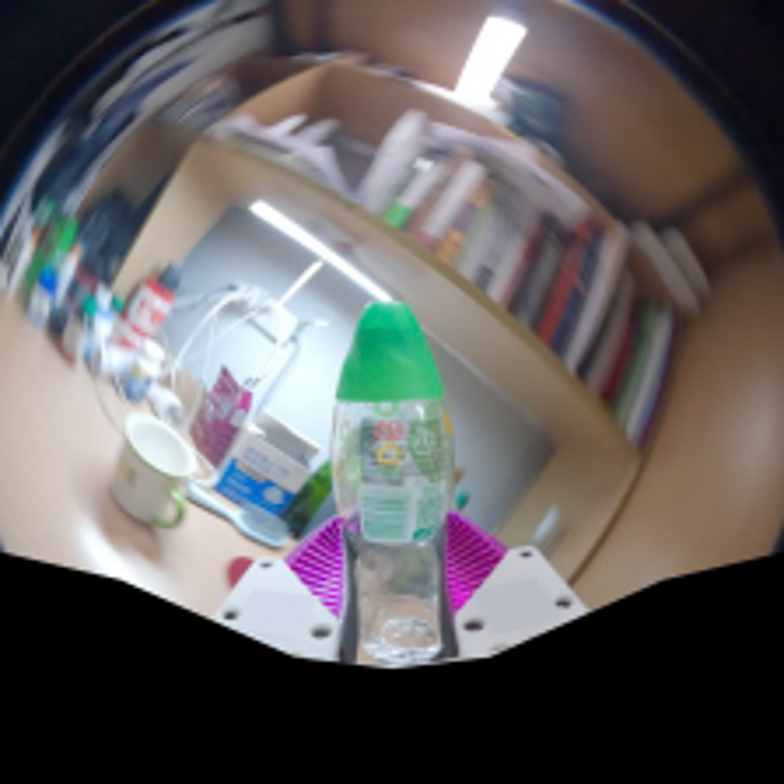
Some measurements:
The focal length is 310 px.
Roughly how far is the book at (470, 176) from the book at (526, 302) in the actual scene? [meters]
0.223 m
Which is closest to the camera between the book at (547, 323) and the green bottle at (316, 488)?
The book
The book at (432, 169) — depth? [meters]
0.407 m
